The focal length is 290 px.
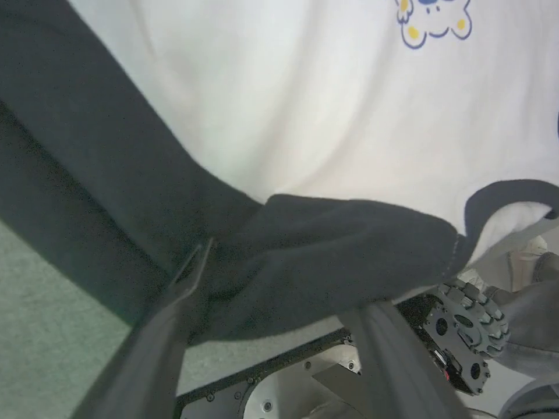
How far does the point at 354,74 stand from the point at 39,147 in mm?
114

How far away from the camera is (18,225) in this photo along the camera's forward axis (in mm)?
78

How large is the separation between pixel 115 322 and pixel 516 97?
241 millimetres

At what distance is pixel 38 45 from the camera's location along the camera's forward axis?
7.4 centimetres

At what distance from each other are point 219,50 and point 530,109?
0.665ft

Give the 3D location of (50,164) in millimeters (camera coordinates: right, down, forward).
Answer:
(-65, -13, 80)

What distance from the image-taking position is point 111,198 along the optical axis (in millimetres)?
86

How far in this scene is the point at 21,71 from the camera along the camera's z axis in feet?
0.239

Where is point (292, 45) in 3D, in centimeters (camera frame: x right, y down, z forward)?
(0.5, -6.2, 10.6)

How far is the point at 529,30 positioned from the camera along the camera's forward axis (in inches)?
7.11

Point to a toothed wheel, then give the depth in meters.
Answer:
(467,326), 0.397 meters

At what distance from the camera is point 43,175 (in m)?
0.080

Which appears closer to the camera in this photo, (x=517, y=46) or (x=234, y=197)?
(x=234, y=197)

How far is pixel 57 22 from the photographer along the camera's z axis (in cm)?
7.5

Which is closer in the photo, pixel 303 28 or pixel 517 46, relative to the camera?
pixel 303 28

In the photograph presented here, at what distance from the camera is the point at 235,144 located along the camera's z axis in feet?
0.331

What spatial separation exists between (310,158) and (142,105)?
62 millimetres

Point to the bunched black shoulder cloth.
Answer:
(330,256)
